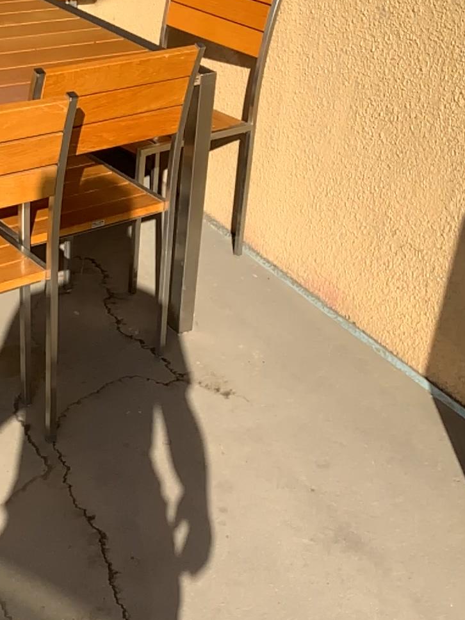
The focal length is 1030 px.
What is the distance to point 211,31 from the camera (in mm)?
3226

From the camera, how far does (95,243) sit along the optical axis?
3270 millimetres

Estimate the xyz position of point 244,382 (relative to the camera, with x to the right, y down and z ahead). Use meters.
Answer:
(0.03, 0.19, 2.74)

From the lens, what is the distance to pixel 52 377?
8.66ft

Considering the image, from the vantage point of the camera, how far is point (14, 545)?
6.85 ft

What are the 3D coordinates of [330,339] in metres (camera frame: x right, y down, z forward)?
(0.28, 0.08, 2.97)

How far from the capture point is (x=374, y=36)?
2.75 metres

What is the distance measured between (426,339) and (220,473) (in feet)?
2.42

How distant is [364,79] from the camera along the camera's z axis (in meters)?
2.81

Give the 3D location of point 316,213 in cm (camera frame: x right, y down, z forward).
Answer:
(25, -28, 311)

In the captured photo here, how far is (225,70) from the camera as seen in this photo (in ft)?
10.9

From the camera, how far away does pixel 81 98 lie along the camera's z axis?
2174mm

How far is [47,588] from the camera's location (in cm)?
199

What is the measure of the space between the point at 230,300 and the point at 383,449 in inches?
30.9
